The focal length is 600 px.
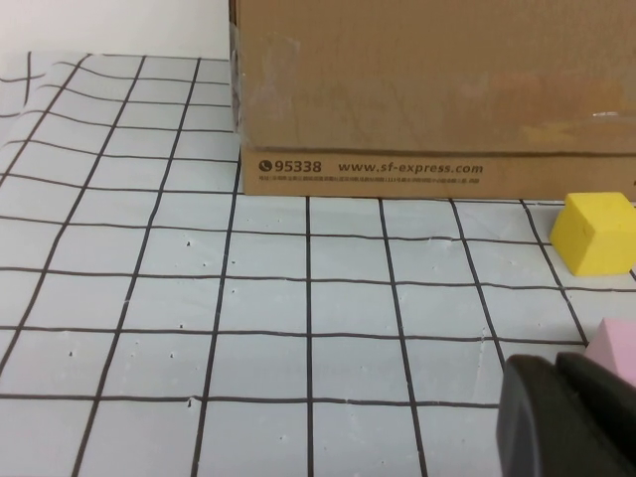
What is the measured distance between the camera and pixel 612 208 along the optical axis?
1.185ft

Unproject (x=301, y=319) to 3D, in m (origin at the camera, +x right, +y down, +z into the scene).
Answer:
(-0.007, 0.040, 0.328)

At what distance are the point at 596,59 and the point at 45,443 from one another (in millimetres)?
351

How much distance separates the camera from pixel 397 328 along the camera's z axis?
0.327m

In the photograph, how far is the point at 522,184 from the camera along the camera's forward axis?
414 mm

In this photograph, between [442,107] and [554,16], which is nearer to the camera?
[554,16]

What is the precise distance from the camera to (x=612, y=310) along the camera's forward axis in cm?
35.0

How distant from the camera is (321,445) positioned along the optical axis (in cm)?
27.2

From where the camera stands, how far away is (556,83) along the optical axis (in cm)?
35.9

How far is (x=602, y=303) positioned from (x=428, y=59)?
0.571 feet

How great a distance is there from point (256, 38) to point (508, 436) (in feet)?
0.896

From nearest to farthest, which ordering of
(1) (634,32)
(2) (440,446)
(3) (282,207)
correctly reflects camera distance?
(2) (440,446) < (1) (634,32) < (3) (282,207)

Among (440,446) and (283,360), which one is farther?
(283,360)

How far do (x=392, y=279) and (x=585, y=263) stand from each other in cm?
11.6

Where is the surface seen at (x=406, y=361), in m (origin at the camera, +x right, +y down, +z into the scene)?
(0.048, 0.059, 0.311)

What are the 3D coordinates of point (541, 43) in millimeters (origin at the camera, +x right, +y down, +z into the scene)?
(127, -114, 339)

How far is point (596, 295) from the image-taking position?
35.8 cm

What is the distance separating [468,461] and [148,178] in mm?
278

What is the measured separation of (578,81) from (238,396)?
0.872 ft

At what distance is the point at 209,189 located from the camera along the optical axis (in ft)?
1.362

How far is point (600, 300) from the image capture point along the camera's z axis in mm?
355

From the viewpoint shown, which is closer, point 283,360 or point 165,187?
point 283,360

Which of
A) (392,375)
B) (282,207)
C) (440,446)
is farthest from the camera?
(282,207)
